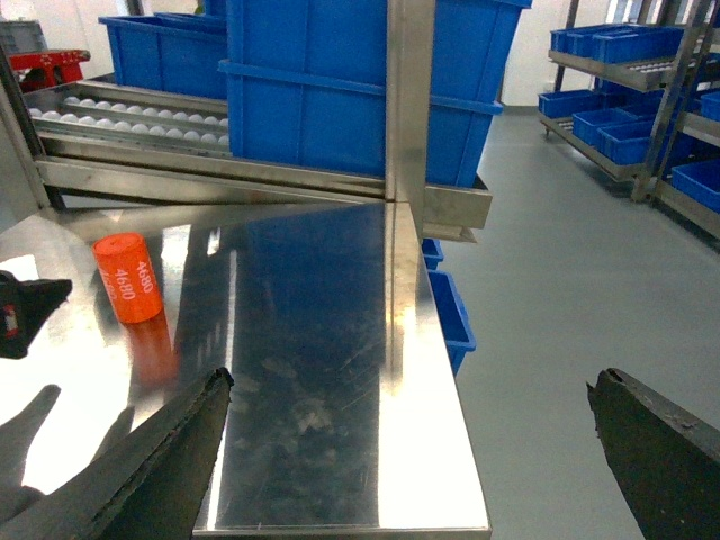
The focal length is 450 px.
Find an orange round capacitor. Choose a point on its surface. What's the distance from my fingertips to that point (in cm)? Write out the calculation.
Where the fingertips would meet: pixel (408, 382), depth ≈ 10.1 cm
Orange round capacitor: pixel (120, 253), depth ≈ 42.3 cm
Forward = object depth - fingertip depth = 42.3 - 10.1 = 32.2 cm
Right of the fingertips ≈ -24.3 cm
Down from the fingertips ≈ -4.9 cm
Straight-line distance = √(forward² + right² + down²) = √(32.2² + (-24.3)² + (-4.9)²) = 40.6 cm
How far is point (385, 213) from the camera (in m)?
0.720
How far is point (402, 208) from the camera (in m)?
0.730
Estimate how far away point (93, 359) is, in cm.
41.4
